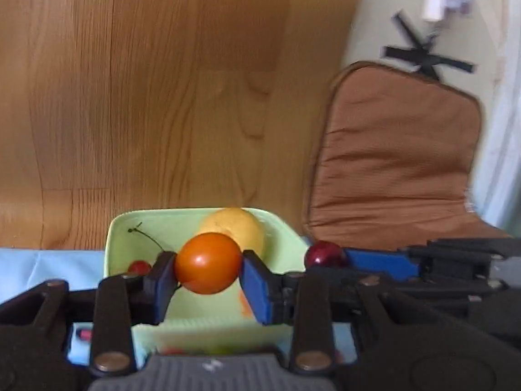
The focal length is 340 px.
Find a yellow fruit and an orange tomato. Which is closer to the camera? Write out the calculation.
Yellow fruit: at (238, 224), depth ~ 31.6 cm
Orange tomato: at (207, 265), depth ~ 13.7 cm
Comparison: 13.7 < 31.6
Closer to the camera: orange tomato
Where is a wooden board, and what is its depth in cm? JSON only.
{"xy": [70, 48], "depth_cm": 29.5}
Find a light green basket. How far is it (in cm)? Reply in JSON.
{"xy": [187, 324], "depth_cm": 19.6}
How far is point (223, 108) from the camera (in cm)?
36.5
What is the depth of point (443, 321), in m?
0.062
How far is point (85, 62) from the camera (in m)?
0.305
